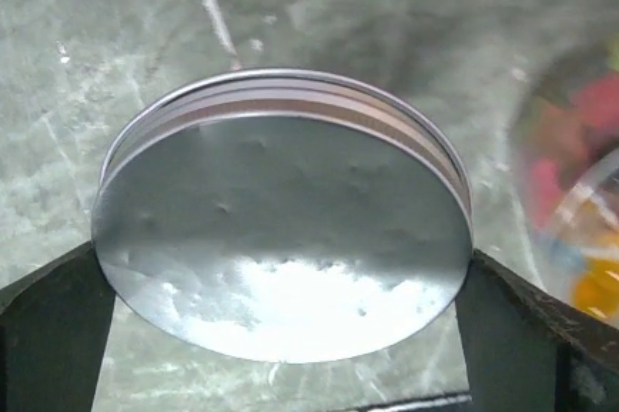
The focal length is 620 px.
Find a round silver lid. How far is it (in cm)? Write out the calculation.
Position in the image: (281, 225)
Endpoints: (93, 215), (469, 215)
Apparent size = 469 - 93 = 376 px
Actual size ≈ 7.7 cm
Depth = focal length * actual size / apparent size = 620 * 7.7 / 376 = 12.7 cm
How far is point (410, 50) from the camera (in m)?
0.19
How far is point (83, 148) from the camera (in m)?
0.21
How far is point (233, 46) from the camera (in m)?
0.18
